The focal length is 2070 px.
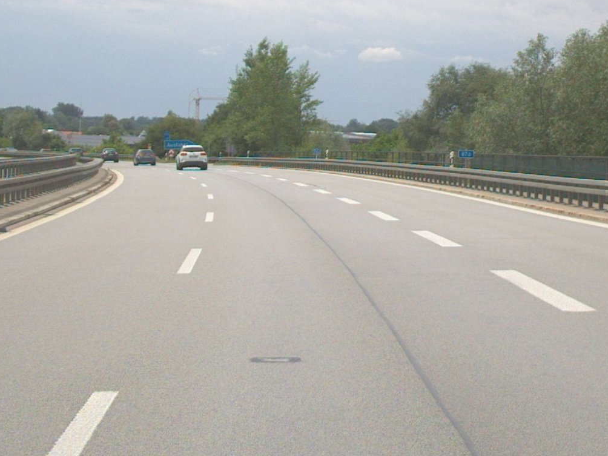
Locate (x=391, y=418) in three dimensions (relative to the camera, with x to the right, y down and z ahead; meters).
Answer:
(0.48, 1.03, 11.28)

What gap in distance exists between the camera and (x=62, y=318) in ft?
58.5

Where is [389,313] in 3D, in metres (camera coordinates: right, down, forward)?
(0.75, 0.75, 18.28)

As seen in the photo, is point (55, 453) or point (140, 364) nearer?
point (55, 453)

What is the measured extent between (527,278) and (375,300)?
3344 millimetres

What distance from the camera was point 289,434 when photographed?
10.7 meters

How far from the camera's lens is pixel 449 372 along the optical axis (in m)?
13.6

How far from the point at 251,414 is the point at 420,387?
159 cm

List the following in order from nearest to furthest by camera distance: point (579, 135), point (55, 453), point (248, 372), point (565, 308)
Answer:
1. point (55, 453)
2. point (248, 372)
3. point (565, 308)
4. point (579, 135)

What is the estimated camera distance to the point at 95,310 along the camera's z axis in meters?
18.7

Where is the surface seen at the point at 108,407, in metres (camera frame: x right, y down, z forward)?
(-1.11, 1.01, 11.81)

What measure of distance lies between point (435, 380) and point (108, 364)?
2.34 meters

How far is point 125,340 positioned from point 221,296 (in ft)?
14.8

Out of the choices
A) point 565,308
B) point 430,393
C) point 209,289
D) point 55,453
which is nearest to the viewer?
point 55,453

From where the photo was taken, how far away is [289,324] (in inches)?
678

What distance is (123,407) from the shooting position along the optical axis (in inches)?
465

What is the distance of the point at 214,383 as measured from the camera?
13025mm

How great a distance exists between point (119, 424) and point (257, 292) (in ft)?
31.0

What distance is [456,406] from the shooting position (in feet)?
38.6

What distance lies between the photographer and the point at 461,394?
12.4 m

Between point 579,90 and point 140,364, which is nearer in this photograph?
point 140,364

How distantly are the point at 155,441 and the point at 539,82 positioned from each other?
7008 centimetres

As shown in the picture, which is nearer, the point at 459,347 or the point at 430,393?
the point at 430,393
